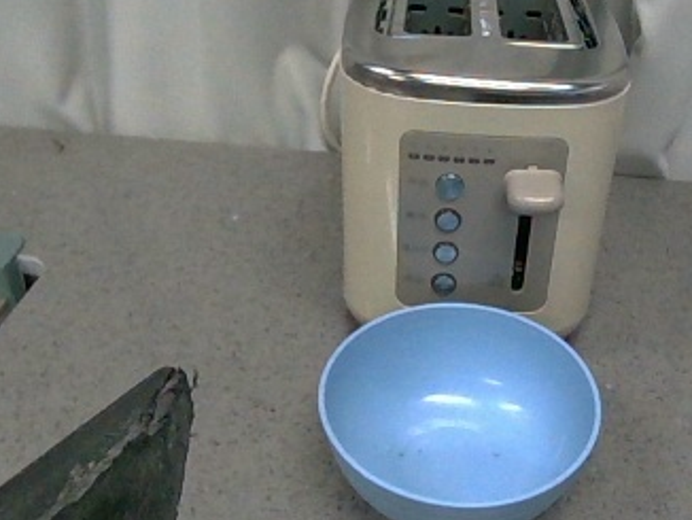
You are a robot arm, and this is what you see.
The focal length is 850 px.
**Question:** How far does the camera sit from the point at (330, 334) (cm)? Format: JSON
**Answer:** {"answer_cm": 53.0}

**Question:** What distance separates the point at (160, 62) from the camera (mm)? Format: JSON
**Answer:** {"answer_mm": 720}

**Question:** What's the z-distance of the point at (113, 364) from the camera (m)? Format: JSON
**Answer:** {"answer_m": 0.512}

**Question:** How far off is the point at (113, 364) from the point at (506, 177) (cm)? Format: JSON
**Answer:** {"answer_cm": 25.4}

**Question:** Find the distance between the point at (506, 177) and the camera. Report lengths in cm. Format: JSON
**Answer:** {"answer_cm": 41.9}

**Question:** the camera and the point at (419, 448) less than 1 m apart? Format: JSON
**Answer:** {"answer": true}

